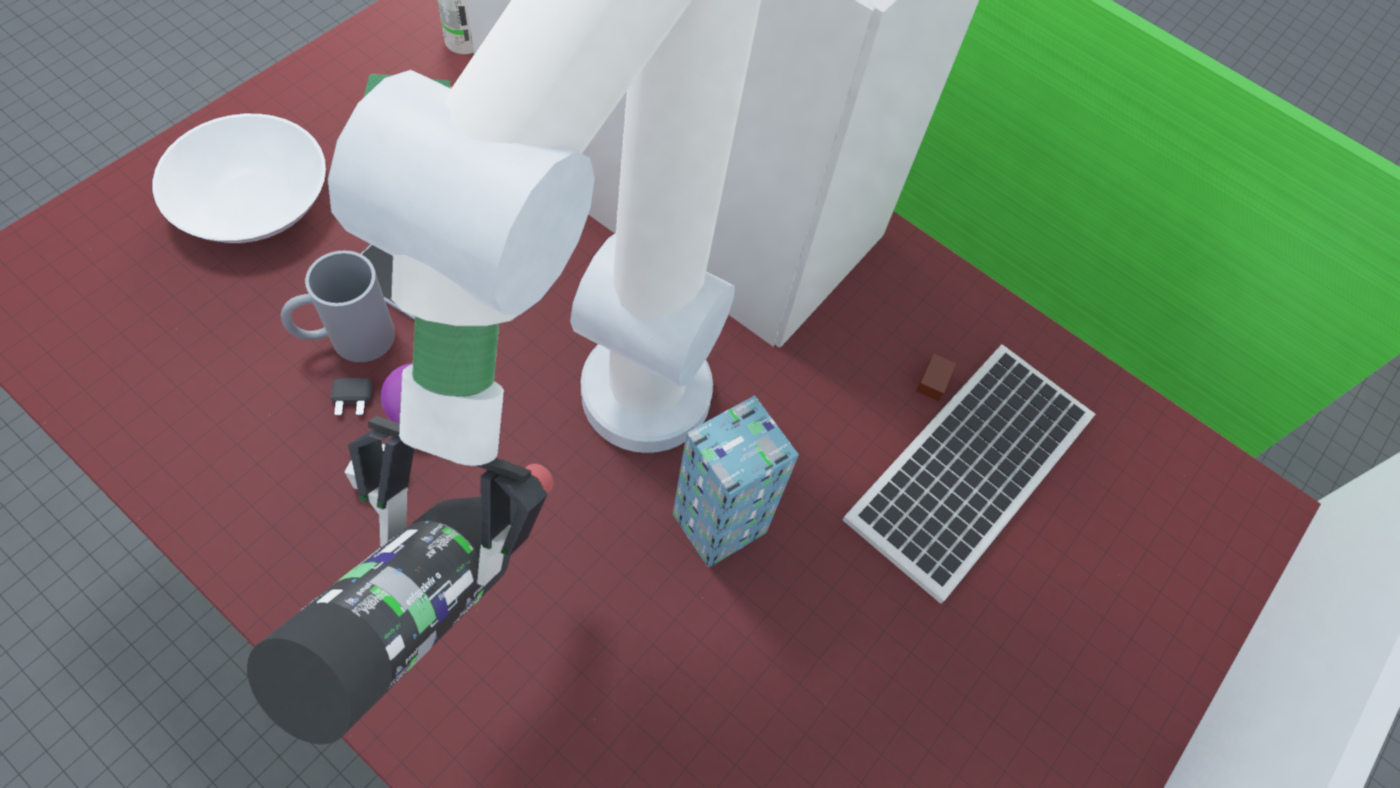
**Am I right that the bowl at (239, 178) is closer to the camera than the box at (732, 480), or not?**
No

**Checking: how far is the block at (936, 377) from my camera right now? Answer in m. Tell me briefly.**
The block at (936, 377) sits about 1.110 m away.

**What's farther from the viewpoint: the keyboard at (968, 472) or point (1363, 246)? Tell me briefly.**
I think point (1363, 246).

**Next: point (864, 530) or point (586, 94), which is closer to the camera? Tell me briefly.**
Point (586, 94) is nearer.

